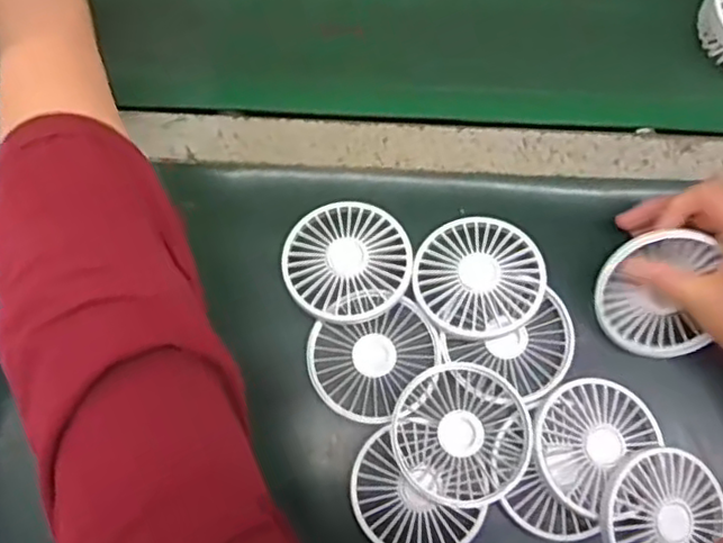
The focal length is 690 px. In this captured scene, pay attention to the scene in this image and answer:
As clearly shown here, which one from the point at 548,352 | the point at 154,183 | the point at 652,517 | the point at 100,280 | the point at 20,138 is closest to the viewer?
the point at 100,280

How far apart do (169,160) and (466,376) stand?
0.265m

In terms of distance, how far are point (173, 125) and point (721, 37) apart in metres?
0.412

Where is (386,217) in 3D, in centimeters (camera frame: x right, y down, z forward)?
(1.8, -3.8, 48.7)

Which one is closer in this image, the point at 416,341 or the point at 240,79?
the point at 416,341

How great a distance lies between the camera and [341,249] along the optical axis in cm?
46.9

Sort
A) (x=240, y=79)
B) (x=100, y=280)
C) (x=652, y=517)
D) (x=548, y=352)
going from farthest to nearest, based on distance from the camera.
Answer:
1. (x=240, y=79)
2. (x=548, y=352)
3. (x=652, y=517)
4. (x=100, y=280)

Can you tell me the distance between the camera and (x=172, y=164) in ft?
1.660

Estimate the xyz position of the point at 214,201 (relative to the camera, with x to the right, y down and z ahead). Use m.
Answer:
(-0.106, -0.050, 0.492)

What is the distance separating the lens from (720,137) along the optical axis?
1.672ft

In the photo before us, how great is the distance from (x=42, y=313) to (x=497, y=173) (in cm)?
33.2

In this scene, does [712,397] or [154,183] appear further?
[712,397]

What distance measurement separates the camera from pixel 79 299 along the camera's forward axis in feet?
0.927

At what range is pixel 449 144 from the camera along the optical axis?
1.672 feet

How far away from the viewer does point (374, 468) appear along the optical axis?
0.452m

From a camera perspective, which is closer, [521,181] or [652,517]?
[652,517]

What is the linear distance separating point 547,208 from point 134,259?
1.001 ft

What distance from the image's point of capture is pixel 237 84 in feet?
1.765

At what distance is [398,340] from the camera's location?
0.477 meters

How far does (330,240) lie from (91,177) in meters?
0.194

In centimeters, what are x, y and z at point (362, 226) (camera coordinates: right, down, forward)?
(0.1, -3.2, 48.6)

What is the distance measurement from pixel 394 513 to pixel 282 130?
0.926 ft

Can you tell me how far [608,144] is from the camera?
0.512 meters
